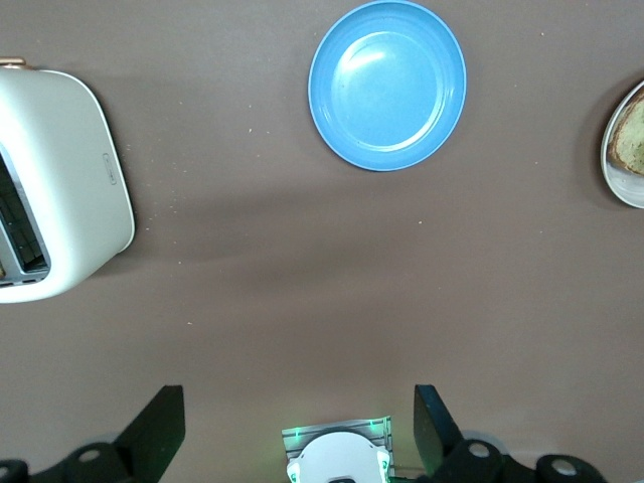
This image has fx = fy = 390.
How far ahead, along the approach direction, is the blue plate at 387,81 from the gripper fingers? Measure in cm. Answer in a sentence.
Depth-wise, along the approach, the blue plate at 387,81 lies in front of the fingers by 34.7 cm.
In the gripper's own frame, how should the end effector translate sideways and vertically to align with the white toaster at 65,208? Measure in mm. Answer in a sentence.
To line the gripper up with the white toaster at 65,208 in its own frame, it should move 241 mm left and 79 mm up.
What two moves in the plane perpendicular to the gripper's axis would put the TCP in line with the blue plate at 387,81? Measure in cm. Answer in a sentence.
Aligning the claw with the blue plate at 387,81 in the gripper's own frame takes 8.9 cm right and 24.0 cm up.
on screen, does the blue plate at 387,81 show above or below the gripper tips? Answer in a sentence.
In the picture, the blue plate at 387,81 is above the gripper tips.
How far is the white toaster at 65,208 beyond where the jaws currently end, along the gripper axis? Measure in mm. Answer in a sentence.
The forward distance from the fingertips along the tool axis to the white toaster at 65,208 is 217 mm.
